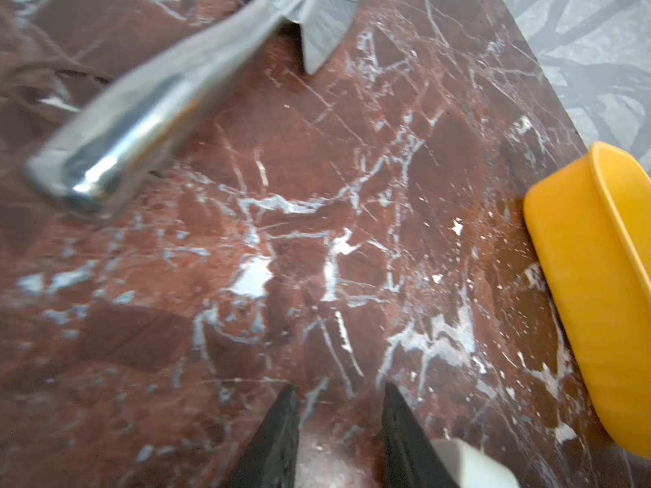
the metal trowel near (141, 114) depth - 0.10 metres
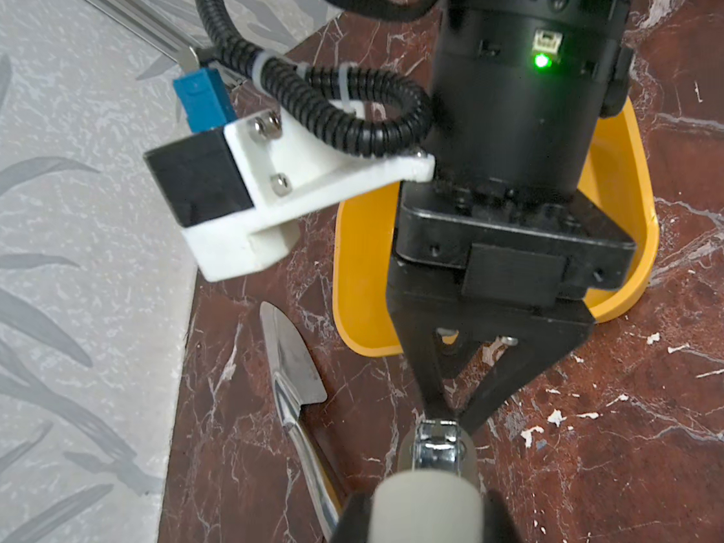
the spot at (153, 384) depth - 0.63 metres
